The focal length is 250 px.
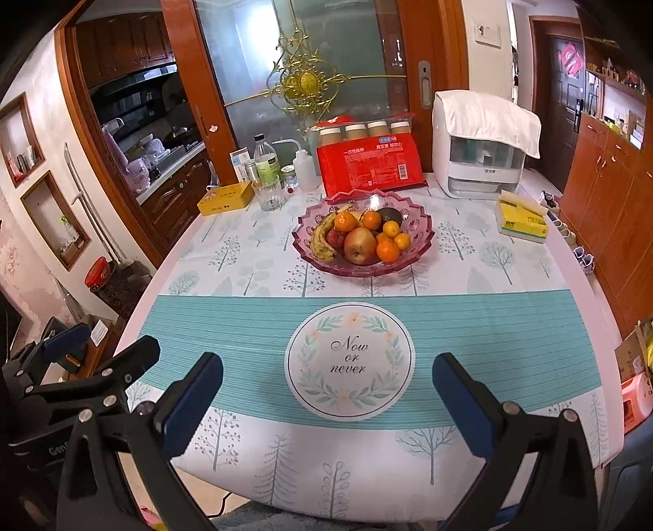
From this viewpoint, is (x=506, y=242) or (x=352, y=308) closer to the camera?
(x=352, y=308)

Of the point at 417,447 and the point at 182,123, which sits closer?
the point at 417,447

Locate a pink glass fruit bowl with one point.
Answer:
[420,233]

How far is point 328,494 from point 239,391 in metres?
0.211

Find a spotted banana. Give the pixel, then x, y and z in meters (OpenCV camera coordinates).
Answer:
(320, 241), at (-0.012, -0.073, 0.458)

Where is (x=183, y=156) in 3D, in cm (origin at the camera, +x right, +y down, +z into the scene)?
(-110.6, -95.5, 150.3)

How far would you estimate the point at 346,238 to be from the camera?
47.3 cm

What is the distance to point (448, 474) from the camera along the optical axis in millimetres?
227

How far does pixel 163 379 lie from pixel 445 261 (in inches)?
24.10

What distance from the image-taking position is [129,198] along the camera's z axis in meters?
0.988

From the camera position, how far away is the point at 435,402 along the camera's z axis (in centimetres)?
30.1

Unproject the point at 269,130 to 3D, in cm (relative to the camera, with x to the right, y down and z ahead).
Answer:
(-19.9, -51.3, 72.6)

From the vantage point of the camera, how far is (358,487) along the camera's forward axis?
0.791 feet

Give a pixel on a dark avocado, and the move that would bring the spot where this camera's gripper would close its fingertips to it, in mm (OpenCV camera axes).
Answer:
(388,213), offset (123, -174, 357)

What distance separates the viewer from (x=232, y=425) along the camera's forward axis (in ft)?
1.049

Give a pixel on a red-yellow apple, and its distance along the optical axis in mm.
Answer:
(359, 245), 446 mm

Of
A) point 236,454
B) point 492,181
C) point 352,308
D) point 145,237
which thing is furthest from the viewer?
point 145,237

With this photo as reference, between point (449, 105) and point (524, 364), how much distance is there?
0.554 metres

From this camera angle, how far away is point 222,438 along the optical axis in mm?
306

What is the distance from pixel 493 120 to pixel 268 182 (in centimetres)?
67.6

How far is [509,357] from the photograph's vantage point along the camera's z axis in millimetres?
312
